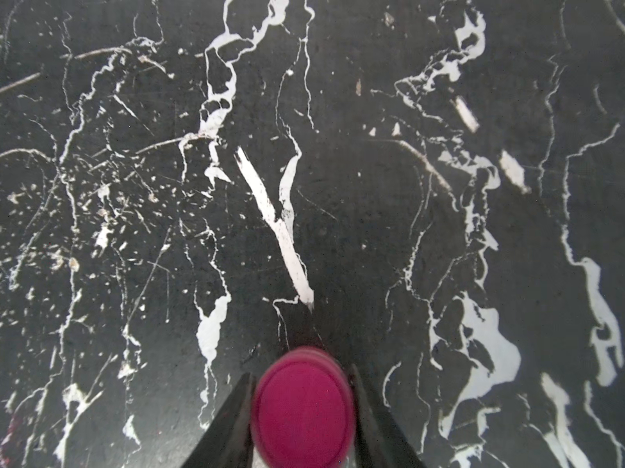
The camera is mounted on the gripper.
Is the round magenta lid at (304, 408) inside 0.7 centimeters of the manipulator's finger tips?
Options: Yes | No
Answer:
No
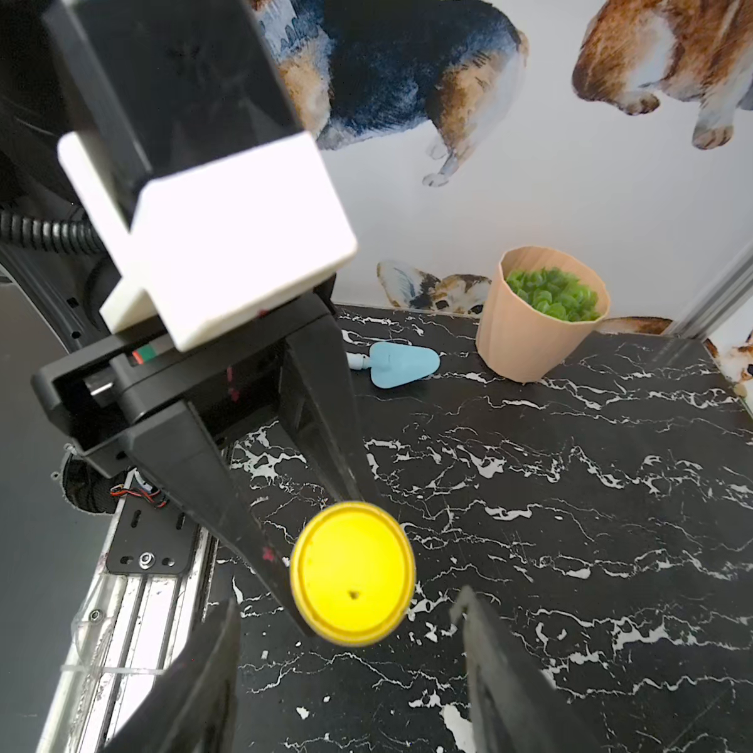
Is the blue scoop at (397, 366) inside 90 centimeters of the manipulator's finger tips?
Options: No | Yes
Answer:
Yes
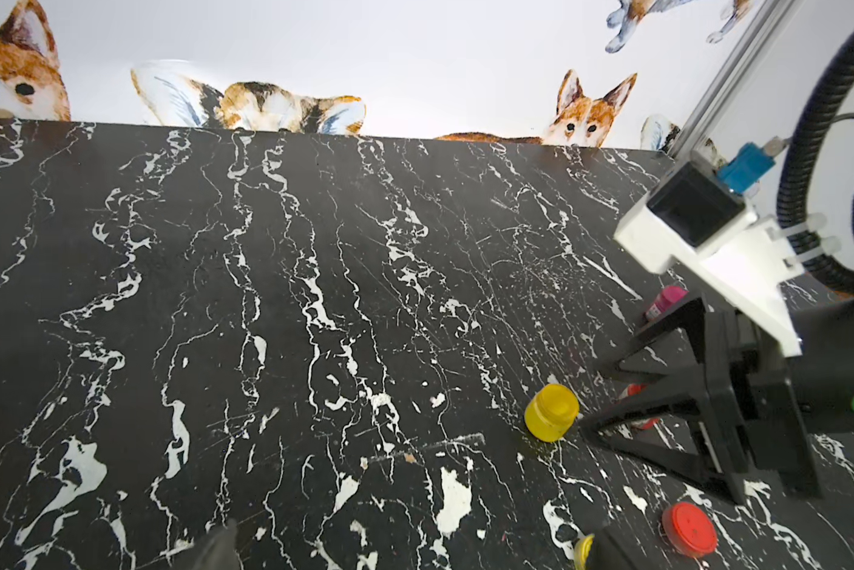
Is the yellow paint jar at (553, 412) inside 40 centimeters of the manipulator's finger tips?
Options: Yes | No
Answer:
Yes
